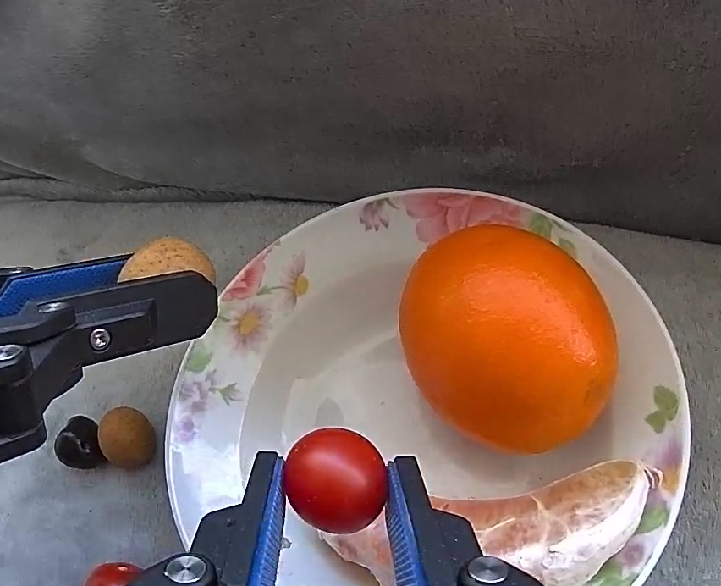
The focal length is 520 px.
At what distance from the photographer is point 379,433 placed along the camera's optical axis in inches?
7.53

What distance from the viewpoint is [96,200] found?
305 mm

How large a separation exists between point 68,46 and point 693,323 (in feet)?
0.923

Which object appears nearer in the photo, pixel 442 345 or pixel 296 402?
pixel 442 345

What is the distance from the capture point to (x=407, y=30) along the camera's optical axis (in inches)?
6.34

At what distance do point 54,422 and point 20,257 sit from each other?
0.438ft

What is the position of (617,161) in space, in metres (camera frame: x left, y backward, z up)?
(-0.102, -0.186, 0.054)

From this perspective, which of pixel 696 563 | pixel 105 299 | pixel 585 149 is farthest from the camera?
pixel 585 149

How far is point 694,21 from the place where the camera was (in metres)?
0.120

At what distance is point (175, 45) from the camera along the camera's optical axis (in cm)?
16.9

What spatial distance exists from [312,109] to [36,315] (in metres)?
0.144

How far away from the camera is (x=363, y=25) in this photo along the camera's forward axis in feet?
0.531

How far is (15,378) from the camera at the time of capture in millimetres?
74

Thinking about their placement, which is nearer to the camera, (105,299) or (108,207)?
(105,299)

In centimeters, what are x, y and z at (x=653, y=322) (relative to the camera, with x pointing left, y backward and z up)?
(-10.2, -16.1, -0.8)

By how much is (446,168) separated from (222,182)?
115mm

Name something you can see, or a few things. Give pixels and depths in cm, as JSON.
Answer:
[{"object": "cherry tomato", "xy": [334, 478], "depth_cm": 10.7}, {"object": "floral plate", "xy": [241, 346], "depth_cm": 19.9}, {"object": "dark fruit", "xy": [76, 441], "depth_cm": 19.9}, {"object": "peeled segment", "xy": [562, 514], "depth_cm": 13.4}]

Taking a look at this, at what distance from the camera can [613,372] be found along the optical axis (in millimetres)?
140
